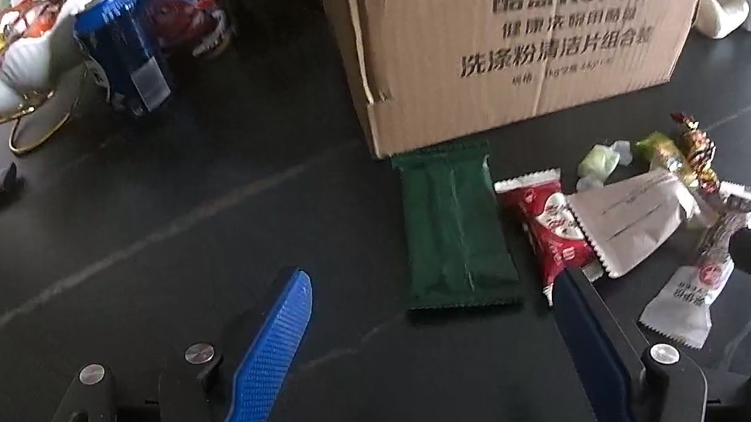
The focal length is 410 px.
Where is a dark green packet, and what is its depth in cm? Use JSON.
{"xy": [457, 227], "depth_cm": 19.2}
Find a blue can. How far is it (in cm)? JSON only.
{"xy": [123, 47], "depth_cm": 22.9}
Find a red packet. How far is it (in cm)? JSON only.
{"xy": [554, 227], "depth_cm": 17.7}
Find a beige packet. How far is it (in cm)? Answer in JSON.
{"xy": [628, 223], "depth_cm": 17.7}
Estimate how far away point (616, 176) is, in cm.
21.7
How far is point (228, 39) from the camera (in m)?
0.341
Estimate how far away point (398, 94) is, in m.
0.202
